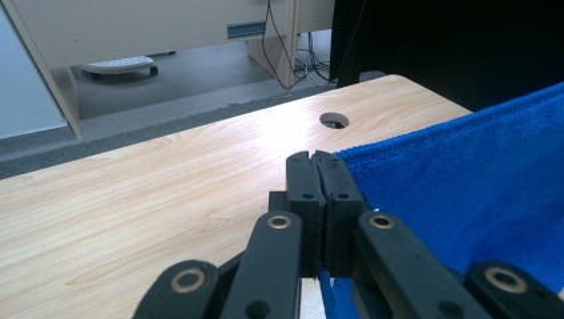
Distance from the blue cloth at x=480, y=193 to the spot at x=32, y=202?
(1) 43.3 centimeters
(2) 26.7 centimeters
1
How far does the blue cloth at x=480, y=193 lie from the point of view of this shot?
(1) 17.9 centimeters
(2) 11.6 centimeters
1
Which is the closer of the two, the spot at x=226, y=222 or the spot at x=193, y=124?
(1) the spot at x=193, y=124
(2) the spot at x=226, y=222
2
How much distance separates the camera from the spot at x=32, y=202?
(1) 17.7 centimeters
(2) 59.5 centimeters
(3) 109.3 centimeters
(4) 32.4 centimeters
4
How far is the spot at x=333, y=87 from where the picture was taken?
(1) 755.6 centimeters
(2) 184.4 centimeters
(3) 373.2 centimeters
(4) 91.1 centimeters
2
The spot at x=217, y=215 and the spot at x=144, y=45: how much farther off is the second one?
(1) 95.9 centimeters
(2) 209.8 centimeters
1
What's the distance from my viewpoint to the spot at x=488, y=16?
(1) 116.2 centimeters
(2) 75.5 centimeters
1
